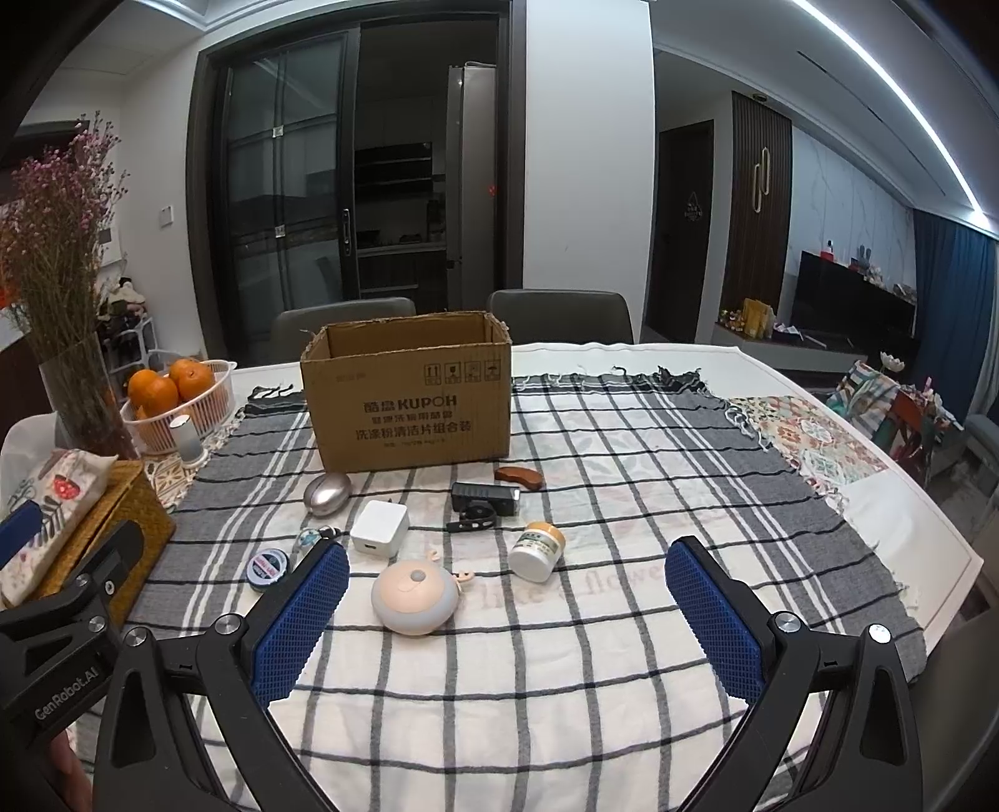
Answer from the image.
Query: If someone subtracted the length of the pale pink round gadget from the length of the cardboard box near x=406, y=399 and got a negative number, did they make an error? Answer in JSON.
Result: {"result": "yes"}
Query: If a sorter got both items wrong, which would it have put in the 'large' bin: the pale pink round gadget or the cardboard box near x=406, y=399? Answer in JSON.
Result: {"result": "the pale pink round gadget"}
